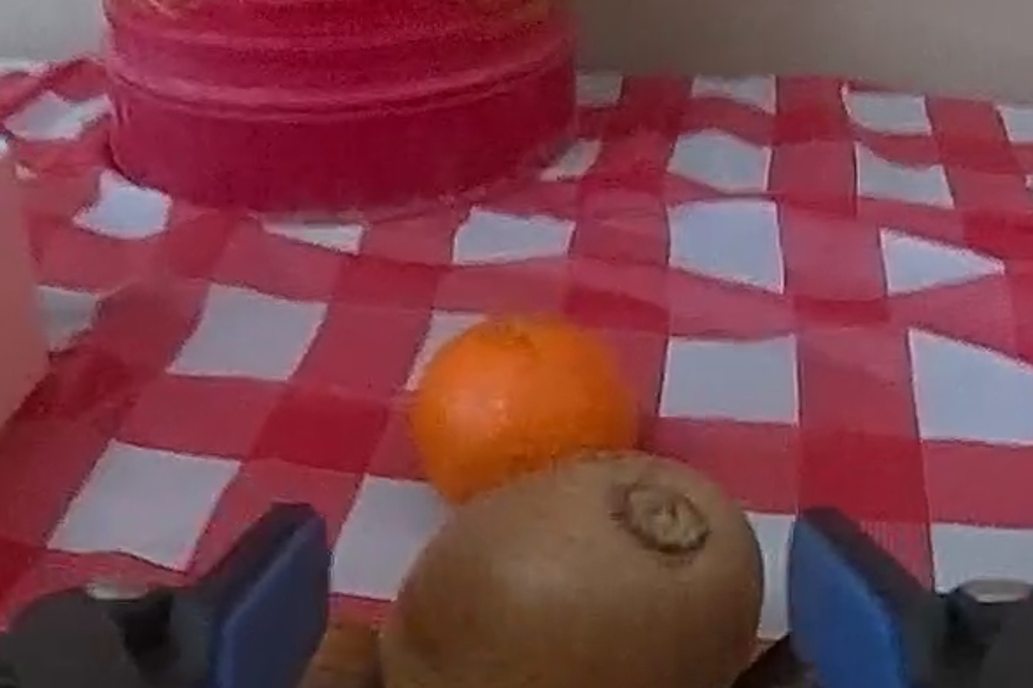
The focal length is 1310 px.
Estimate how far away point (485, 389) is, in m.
0.23
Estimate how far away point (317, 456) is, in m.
0.26
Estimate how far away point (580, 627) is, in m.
0.15
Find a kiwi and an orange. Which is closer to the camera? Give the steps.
Kiwi: at (575, 624), depth ≈ 15.4 cm
Orange: at (522, 405), depth ≈ 22.8 cm
Comparison: 15.4 < 22.8
Closer: kiwi
